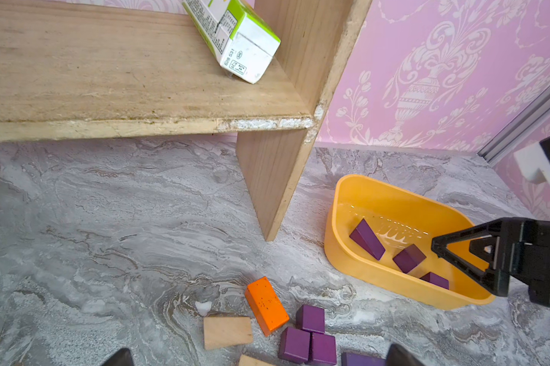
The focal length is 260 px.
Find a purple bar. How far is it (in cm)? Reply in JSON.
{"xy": [310, 315], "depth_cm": 32.4}
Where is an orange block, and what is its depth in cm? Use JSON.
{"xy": [264, 303], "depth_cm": 32.2}
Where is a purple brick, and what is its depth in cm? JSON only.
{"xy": [363, 236], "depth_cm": 42.2}
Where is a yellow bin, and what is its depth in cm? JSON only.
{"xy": [404, 217], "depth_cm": 46.8}
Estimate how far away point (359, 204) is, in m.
0.47
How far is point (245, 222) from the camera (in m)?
0.42
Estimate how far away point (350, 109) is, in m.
0.56
